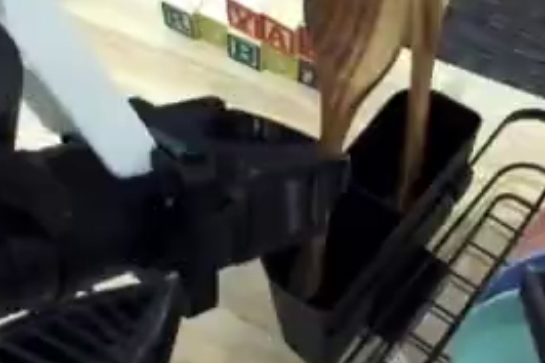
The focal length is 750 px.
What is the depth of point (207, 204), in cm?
28.3
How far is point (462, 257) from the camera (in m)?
0.536
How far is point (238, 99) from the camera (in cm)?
58.7
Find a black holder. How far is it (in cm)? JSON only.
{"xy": [367, 284], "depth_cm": 39.4}
